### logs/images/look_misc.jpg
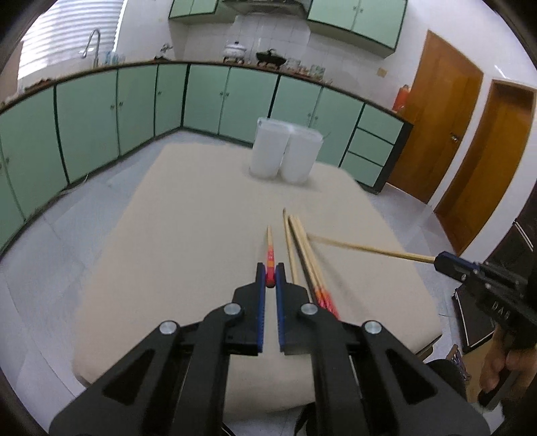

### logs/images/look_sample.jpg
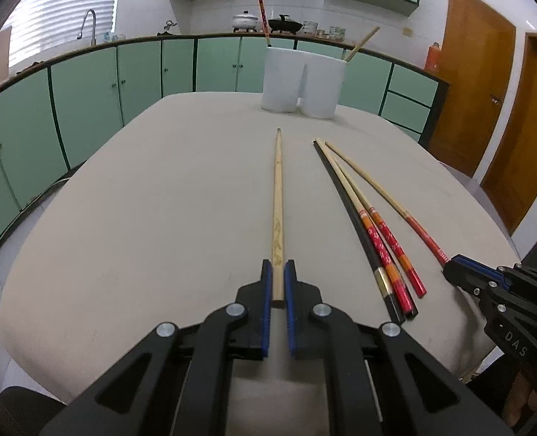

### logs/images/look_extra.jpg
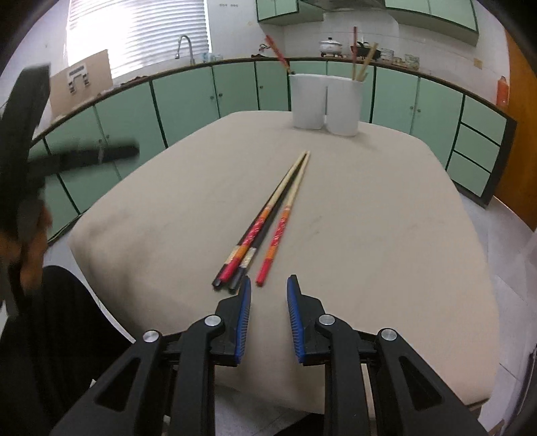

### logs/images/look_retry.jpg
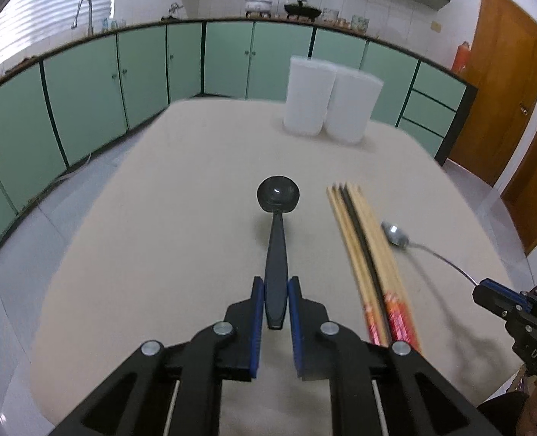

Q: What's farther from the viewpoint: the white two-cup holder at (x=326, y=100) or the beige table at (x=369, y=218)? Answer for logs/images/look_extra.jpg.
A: white two-cup holder
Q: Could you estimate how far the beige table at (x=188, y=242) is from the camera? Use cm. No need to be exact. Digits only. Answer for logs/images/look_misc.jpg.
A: 29
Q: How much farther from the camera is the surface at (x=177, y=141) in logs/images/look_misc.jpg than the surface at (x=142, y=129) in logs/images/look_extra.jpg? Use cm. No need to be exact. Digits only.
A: 58
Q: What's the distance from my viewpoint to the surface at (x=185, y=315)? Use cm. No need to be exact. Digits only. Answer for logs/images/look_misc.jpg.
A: 20
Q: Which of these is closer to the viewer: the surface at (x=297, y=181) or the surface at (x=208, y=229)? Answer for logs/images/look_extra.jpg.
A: surface at (x=208, y=229)
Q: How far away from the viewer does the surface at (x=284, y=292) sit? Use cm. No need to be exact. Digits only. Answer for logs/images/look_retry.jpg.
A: 12
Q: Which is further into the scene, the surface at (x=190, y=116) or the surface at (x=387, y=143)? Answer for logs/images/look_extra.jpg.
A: surface at (x=190, y=116)
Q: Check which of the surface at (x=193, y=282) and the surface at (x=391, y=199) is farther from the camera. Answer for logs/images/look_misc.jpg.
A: surface at (x=391, y=199)
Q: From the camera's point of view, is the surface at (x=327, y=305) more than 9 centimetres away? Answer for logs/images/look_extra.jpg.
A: Yes.
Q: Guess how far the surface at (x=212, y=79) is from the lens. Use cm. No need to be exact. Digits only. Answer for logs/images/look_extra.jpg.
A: 127
